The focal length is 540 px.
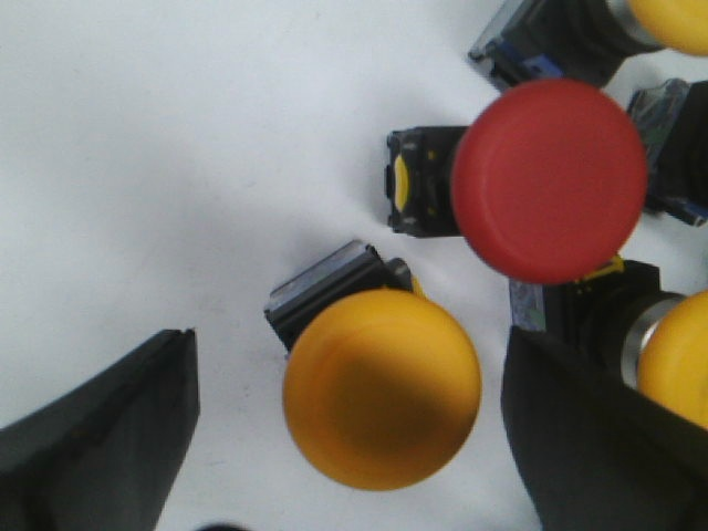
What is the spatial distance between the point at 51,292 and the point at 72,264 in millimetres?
10

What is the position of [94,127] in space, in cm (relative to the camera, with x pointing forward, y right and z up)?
(15.9, -7.6, 3.3)

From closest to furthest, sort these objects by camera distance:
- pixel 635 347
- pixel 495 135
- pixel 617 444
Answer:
pixel 617 444, pixel 495 135, pixel 635 347

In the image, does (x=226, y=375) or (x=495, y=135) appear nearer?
(x=495, y=135)

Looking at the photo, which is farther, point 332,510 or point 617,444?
point 332,510

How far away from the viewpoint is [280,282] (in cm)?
17.3

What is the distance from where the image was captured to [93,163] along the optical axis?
16.0 centimetres

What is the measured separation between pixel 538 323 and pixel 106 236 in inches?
5.24

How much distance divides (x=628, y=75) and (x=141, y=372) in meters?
0.175

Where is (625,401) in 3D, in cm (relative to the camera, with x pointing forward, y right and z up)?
(8.4, 4.1, -2.4)

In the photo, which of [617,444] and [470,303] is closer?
[617,444]

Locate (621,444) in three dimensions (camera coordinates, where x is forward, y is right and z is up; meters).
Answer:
(0.077, 0.037, -0.028)

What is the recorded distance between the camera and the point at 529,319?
0.173m

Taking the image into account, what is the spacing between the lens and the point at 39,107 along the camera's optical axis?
0.513 ft

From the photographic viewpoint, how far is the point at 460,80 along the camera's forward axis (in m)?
0.174

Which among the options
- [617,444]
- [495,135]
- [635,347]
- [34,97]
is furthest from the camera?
[34,97]

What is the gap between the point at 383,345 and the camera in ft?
0.329

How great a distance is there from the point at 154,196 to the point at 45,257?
36 mm

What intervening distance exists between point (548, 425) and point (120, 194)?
5.17 inches

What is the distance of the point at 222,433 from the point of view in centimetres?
17.5

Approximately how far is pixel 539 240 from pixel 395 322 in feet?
0.103

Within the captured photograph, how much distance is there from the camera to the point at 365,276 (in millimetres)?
139

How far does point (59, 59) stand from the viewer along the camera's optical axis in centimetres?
15.6
